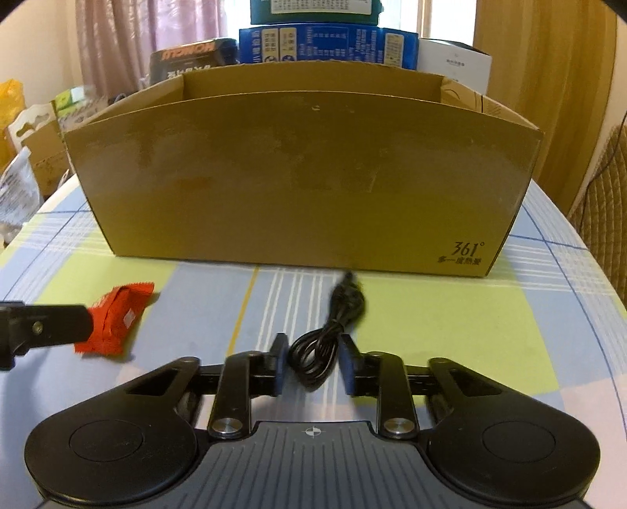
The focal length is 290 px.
depth check: the surface at (316,416) vs the surface at (389,205), which is farther
The surface at (389,205).
what is the distance from camera to the surface at (306,354) minus the distance to the surface at (134,397)
In centimetres, please.
About 7.9 centimeters.
Tell me the distance from the viewpoint to the surface at (408,161). In centimetres, please.
About 15.1 centimeters.
The surface at (340,271): how much farther than the surface at (142,484)? In centimetres, please.
About 18.5 centimeters.
Estimate how far the surface at (142,484) lies from the surface at (316,416) in the physical scene. In centimetres, please.
About 11.8 centimeters.
